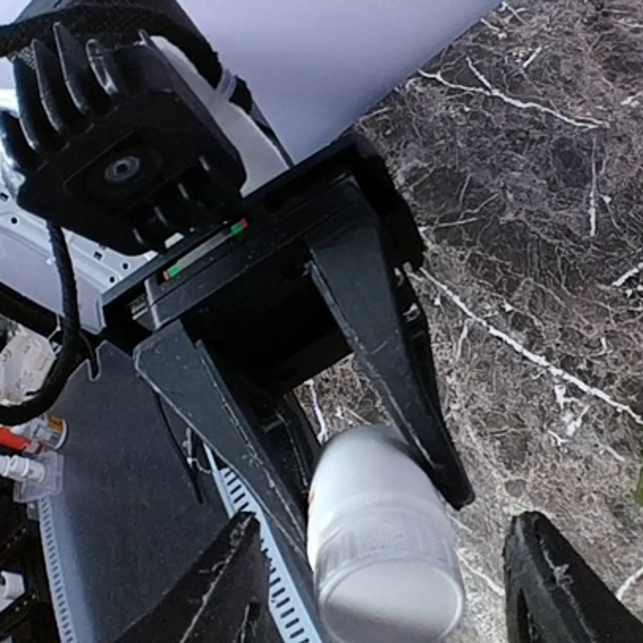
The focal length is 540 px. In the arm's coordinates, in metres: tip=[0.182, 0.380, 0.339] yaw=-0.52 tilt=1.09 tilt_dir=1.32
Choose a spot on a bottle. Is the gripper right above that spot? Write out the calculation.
Bottle: at (382, 556)
Where the gripper would land: (389, 539)
Error right in the picture ≈ 0.001 m
Error up in the picture ≈ -0.003 m
Picture right, in the arm's axes = (cos(yaw), sin(yaw)) = (cos(-0.52), sin(-0.52)) = (0.868, -0.497)
Picture up, in the arm's axes = (-sin(yaw), cos(yaw)) = (0.497, 0.868)
Move = error right × picture right + error up × picture up = 0.001 × (0.868, -0.497) + (-0.003) × (0.497, 0.868) = (-0.001, -0.003) m
Target = tip + move = (0.182, 0.380) + (-0.001, -0.003) = (0.181, 0.377) m
Length of the move = √((-0.001)² + (-0.003)²) = 0.003 m
Lined up (within 0.02 m)? 0.003 < 0.02, so yes
